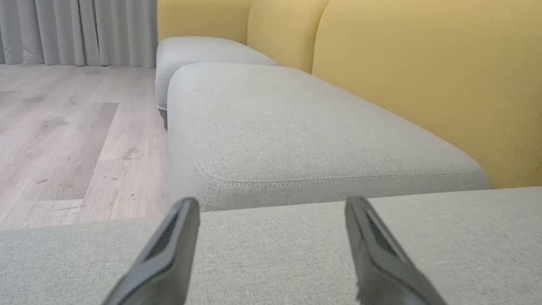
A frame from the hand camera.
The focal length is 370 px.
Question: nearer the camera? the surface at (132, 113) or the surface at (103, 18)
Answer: the surface at (132, 113)

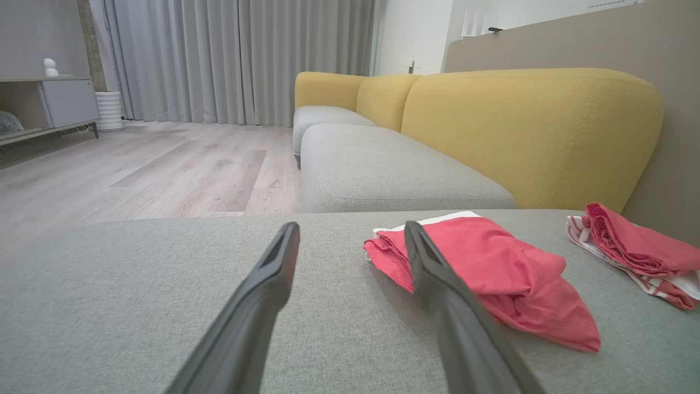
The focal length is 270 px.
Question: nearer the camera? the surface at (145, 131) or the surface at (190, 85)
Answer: the surface at (145, 131)

